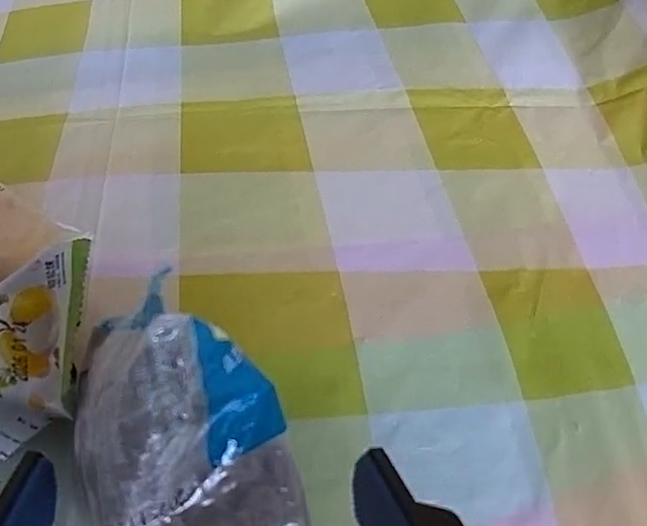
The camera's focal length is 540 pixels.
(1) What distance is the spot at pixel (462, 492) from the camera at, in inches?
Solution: It's 5.7 inches away.
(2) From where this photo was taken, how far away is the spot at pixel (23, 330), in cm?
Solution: The depth is 12.1 centimetres.
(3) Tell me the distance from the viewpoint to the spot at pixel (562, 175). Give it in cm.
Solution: About 24.3 centimetres from the camera.
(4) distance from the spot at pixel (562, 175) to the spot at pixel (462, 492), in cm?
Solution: Close to 16.4 centimetres.
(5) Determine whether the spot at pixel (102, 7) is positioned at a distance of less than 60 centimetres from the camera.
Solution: yes
